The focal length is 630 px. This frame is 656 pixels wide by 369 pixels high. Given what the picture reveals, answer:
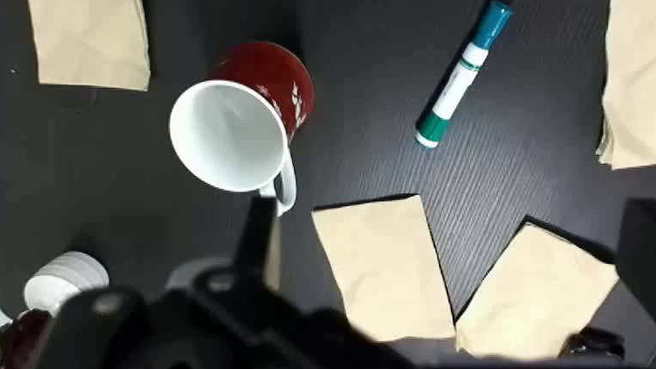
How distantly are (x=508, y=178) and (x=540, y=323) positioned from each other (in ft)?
0.552

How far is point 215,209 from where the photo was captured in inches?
25.09

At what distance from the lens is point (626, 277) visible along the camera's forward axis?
0.157 meters

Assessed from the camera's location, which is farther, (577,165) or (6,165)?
(6,165)

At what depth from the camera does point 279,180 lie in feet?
1.812

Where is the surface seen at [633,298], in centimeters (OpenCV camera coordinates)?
(28.3, 10.6, 59.5)

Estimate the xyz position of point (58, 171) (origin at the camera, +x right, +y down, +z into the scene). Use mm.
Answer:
(-279, -13, 654)

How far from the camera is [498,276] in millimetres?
609

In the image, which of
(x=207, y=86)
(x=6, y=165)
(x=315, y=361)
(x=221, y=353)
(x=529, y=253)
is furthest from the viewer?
(x=6, y=165)

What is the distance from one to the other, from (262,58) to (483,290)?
0.313 metres

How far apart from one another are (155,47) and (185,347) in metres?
0.482

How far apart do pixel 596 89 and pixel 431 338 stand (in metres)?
0.309

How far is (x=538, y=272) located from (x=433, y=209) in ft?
0.382

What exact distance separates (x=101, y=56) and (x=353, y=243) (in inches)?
11.56

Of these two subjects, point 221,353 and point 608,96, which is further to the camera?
point 608,96

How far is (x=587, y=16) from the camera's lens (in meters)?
0.470

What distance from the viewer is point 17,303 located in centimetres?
77.7

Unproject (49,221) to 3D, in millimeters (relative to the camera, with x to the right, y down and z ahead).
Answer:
(-304, 39, 694)

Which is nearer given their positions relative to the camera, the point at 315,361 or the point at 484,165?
the point at 315,361

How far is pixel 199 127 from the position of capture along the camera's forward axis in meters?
0.498

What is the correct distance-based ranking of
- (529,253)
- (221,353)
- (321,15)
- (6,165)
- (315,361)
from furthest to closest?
1. (6,165)
2. (529,253)
3. (321,15)
4. (221,353)
5. (315,361)

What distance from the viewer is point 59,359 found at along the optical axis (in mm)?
95

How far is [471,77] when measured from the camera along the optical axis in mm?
498
